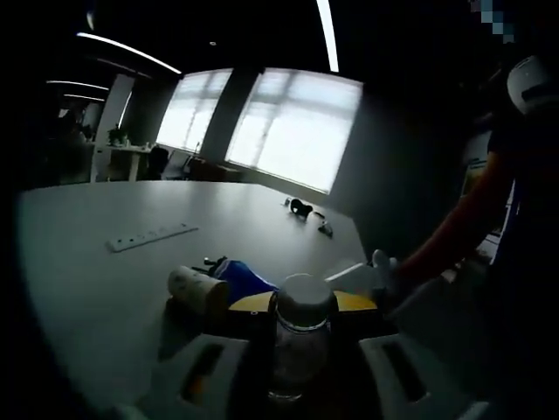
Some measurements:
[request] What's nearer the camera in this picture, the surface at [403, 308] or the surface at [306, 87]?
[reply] surface at [403, 308]
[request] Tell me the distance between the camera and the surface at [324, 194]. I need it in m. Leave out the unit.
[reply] 2.46
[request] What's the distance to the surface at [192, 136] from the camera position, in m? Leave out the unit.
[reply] 2.93
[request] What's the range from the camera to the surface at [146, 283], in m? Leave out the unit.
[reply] 0.23
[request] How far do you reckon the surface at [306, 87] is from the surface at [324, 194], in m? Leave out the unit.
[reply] 1.73
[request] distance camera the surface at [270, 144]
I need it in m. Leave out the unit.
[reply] 2.61
